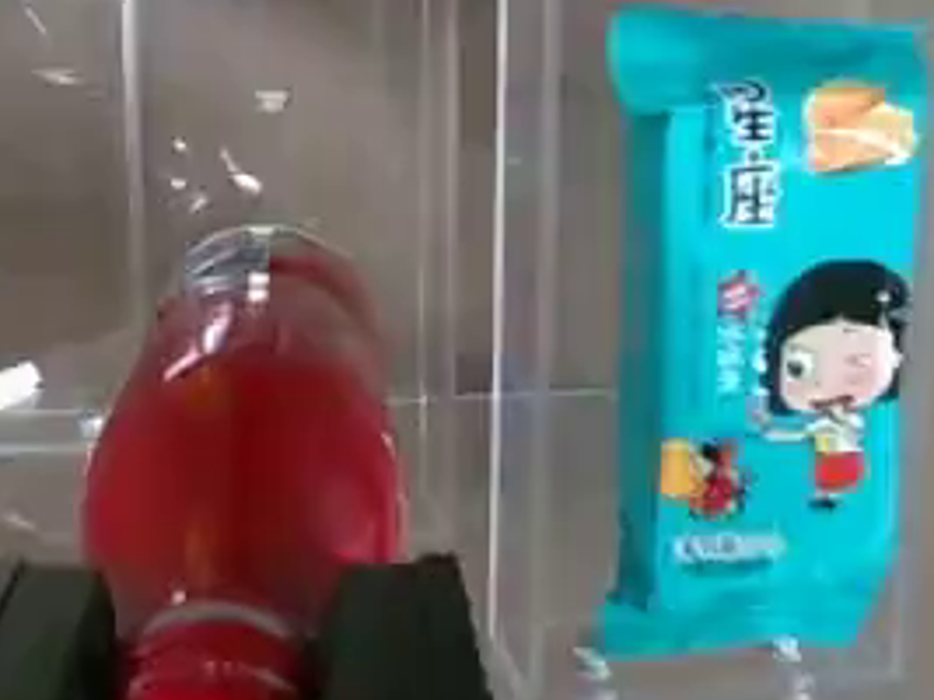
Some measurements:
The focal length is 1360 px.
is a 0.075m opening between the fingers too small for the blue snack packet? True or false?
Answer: false
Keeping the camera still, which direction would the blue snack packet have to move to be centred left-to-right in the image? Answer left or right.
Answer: left
